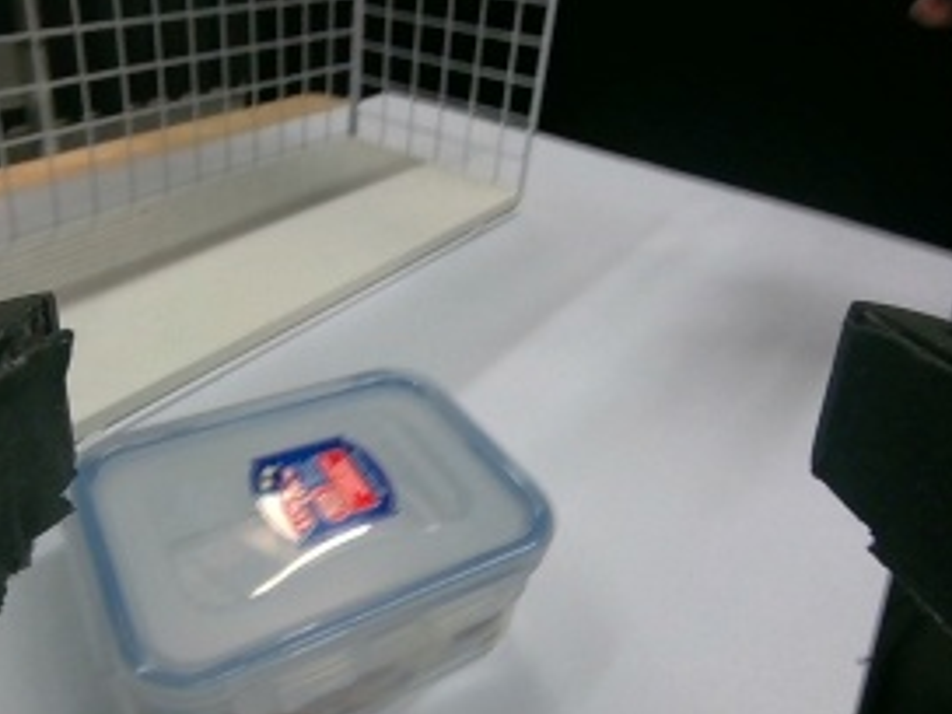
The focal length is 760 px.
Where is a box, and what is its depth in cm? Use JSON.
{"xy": [313, 526], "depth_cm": 20.1}
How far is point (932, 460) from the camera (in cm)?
7.5
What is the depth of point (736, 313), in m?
0.427
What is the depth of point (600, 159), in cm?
64.4
